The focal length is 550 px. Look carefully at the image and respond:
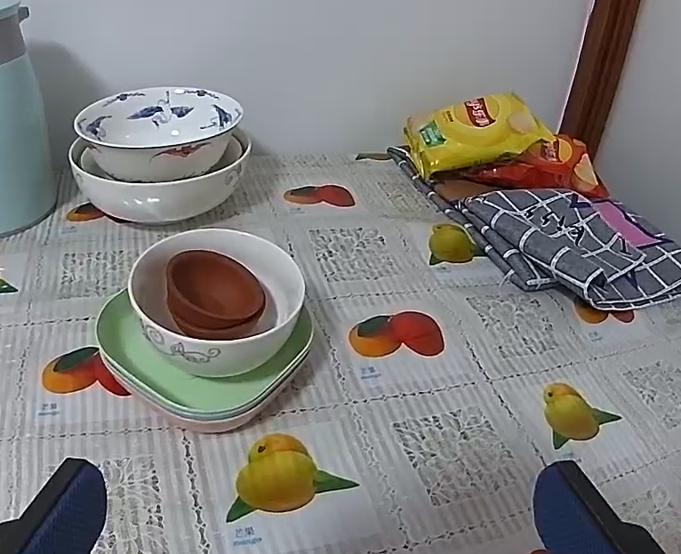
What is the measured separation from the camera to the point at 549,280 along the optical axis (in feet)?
1.772

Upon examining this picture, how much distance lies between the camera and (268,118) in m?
0.701

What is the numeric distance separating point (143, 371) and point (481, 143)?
1.612ft

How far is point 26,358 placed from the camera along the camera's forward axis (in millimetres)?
377

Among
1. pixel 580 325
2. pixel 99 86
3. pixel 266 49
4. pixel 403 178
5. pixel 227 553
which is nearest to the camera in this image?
pixel 227 553

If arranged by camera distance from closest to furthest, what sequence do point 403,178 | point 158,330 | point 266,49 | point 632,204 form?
point 158,330
point 266,49
point 403,178
point 632,204

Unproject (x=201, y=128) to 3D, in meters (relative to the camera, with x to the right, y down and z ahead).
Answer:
(-0.161, -0.175, 0.609)

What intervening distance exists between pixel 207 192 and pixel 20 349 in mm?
231

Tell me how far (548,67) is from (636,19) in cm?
18.1

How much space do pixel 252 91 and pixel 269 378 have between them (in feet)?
1.418

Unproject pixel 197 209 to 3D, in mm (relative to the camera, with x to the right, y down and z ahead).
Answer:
(-141, -68, 527)

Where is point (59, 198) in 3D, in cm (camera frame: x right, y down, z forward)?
(-32.2, -9.5, 56.8)

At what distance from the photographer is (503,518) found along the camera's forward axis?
331 mm

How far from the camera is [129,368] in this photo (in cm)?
36.8

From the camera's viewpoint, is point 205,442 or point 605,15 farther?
point 605,15

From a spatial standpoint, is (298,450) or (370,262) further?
(370,262)

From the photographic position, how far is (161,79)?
61.7cm

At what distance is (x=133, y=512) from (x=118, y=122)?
45.2 cm

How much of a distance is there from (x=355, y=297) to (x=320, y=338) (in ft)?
0.223

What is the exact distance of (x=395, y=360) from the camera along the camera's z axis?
441mm

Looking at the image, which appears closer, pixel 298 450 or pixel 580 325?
pixel 298 450

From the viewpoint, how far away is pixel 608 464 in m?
0.378

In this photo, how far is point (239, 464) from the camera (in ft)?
1.125
